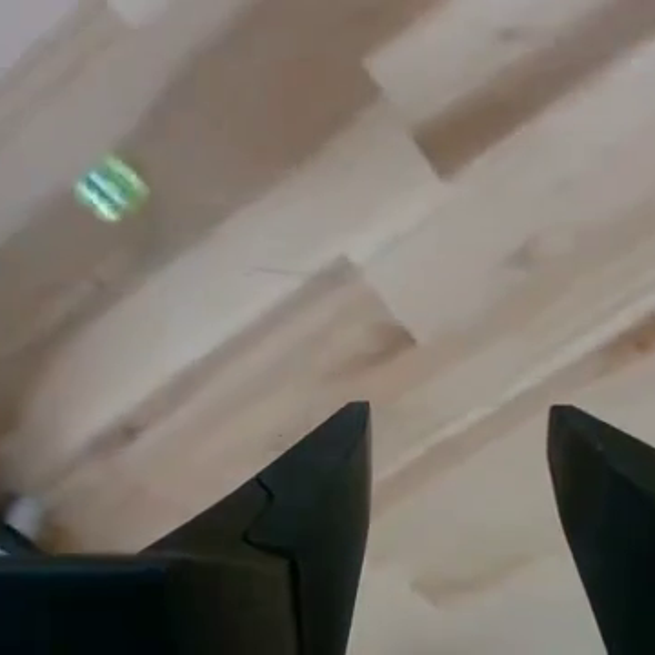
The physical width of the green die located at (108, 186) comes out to 20 millimetres.
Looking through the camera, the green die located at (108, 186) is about 182 millimetres away.
